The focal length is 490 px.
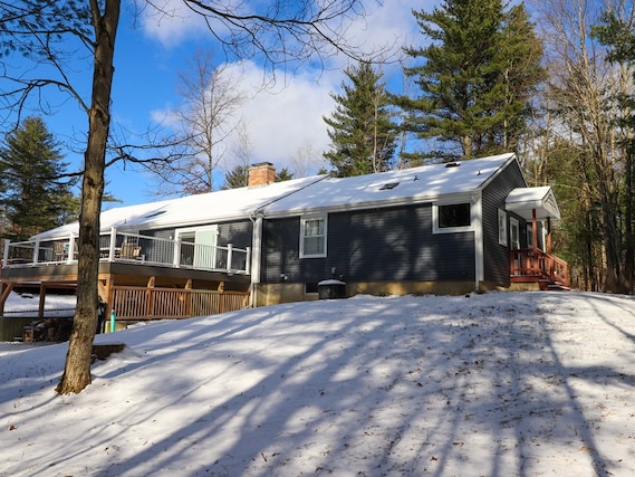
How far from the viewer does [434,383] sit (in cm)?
608

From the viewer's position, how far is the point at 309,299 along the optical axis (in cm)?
1631

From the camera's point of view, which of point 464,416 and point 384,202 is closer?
point 464,416

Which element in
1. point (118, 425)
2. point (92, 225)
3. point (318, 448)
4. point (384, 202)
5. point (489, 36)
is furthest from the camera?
point (489, 36)

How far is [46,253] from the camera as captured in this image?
23.4 m

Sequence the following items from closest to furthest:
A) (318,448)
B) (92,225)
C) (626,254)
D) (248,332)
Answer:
(318,448) < (92,225) < (248,332) < (626,254)

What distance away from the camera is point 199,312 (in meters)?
15.7

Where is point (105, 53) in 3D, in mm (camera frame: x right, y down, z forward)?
(-2898, -2532, 6731)

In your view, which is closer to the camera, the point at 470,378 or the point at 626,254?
the point at 470,378

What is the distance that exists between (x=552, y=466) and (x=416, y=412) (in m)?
1.64

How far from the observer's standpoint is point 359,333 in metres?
8.86

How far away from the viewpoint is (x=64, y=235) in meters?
22.1

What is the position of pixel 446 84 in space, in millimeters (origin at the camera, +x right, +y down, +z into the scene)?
(7184, -8541, 27163)

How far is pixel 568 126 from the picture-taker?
24229 millimetres

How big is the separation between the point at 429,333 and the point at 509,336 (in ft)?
4.32

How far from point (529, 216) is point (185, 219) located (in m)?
12.9

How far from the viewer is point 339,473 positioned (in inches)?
156

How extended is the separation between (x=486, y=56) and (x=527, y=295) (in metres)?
20.2

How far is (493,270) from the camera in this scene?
14.7 m

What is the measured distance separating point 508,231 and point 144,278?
12069 mm

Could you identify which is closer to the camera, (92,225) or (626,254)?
(92,225)

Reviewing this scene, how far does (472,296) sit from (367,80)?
24664 millimetres

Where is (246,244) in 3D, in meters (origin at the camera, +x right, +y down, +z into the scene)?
(-2.62, 0.21, 18.04)
